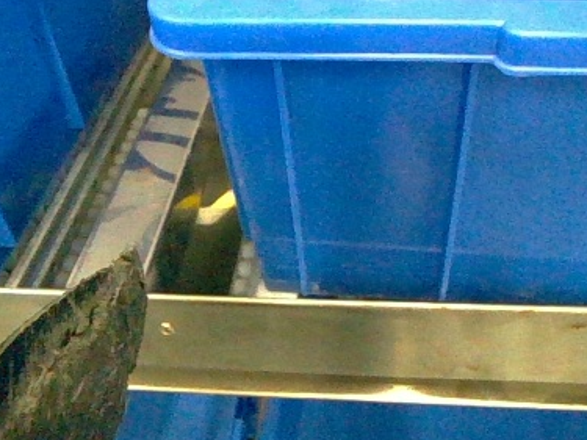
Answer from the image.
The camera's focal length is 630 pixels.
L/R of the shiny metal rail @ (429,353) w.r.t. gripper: right
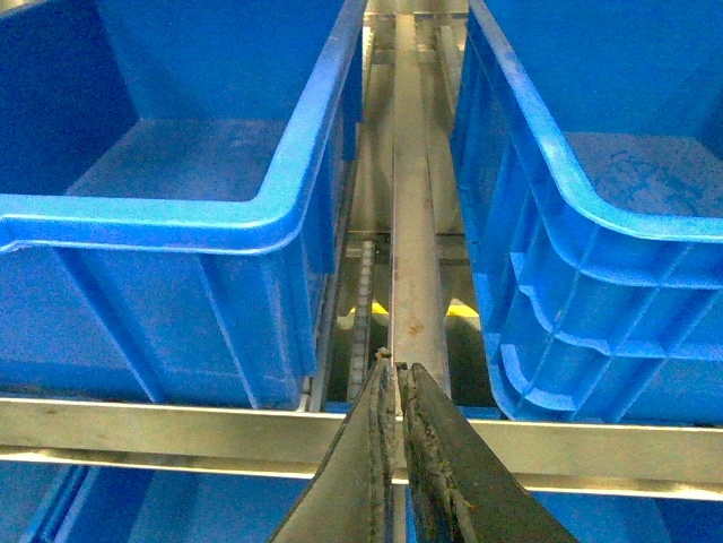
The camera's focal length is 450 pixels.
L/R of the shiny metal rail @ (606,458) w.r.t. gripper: right
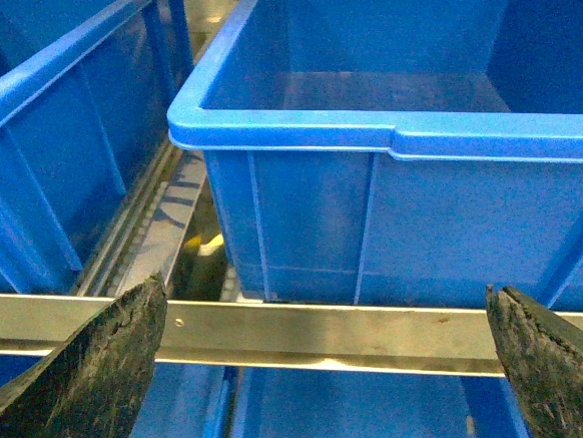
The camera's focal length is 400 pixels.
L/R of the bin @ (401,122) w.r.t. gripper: right
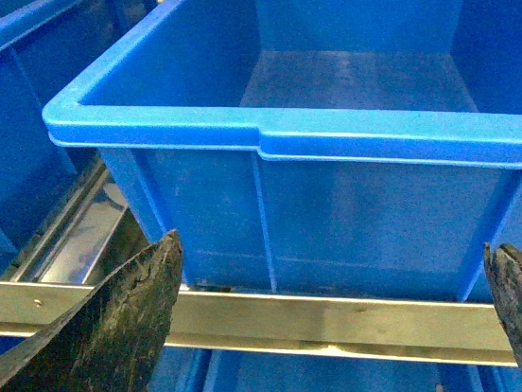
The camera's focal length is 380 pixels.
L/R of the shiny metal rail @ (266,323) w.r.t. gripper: left
